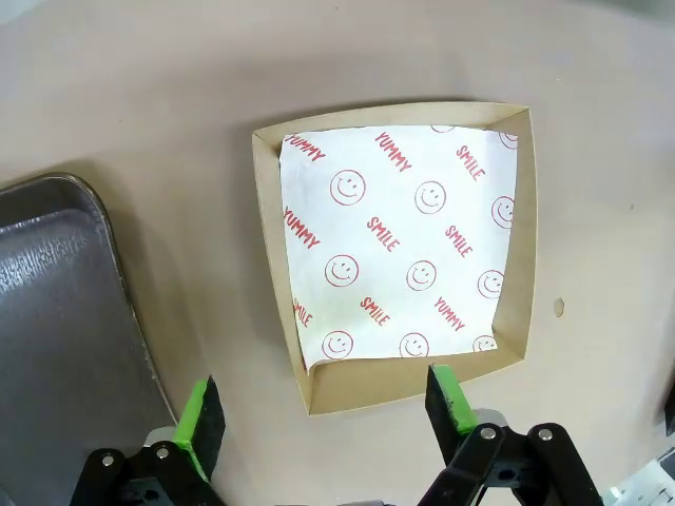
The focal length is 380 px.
Query: Tell which is farther away: the spot at (551,416) or the spot at (573,267).
Result: the spot at (551,416)
Query: I'd like the distance from the camera to the spot at (332,214).
Result: approx. 7.4 inches
Query: Q: distance between the spot at (332,214) and the spot at (551,416)?
Result: approx. 9.9 inches
Query: please estimate depth for the spot at (519,267)
Result: approx. 7.6 inches
